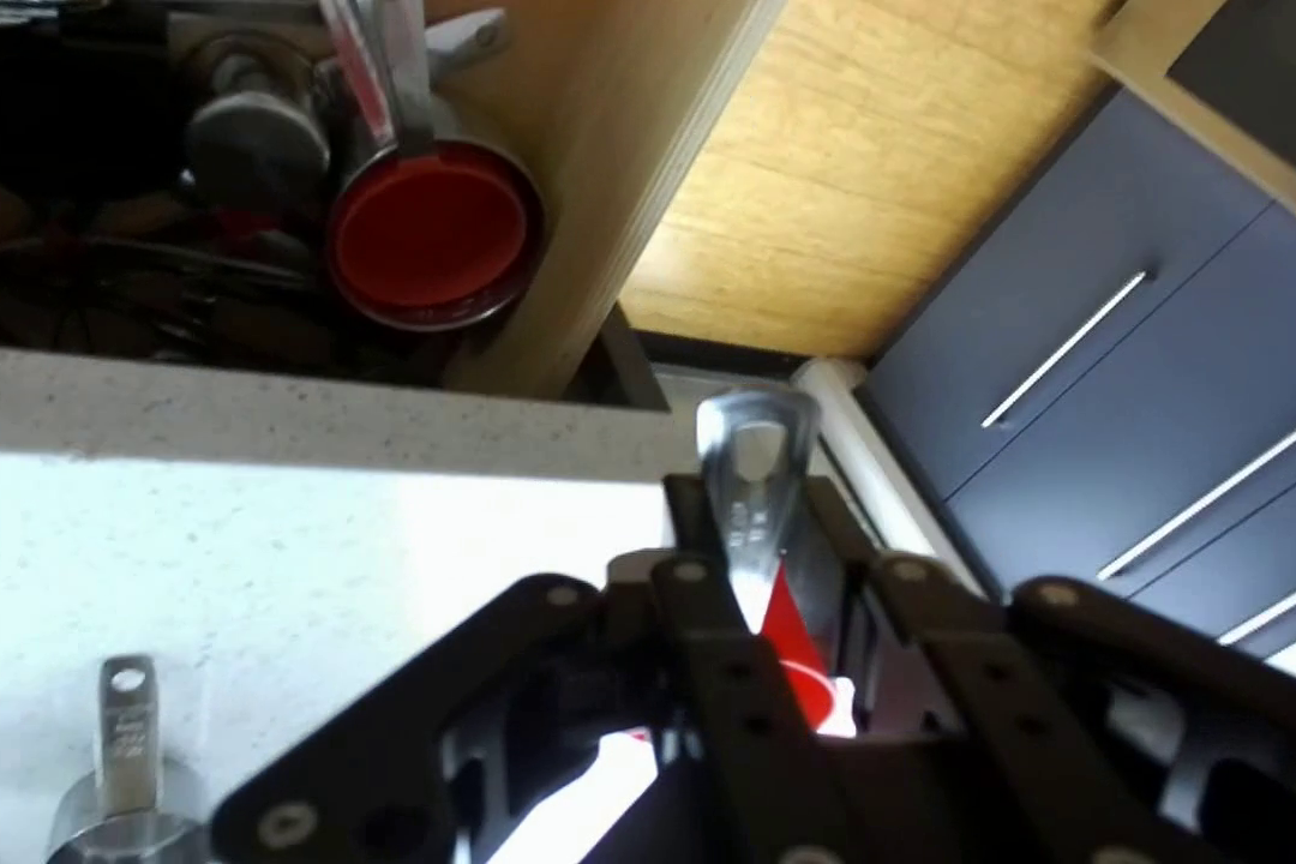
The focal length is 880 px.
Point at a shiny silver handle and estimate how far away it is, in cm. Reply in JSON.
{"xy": [1139, 277], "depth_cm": 128.0}
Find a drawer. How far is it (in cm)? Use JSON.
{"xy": [1134, 208], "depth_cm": 128.2}
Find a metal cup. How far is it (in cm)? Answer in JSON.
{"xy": [131, 808], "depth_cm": 30.8}
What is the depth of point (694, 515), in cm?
14.9
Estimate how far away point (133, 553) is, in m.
0.246
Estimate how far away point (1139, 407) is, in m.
1.298
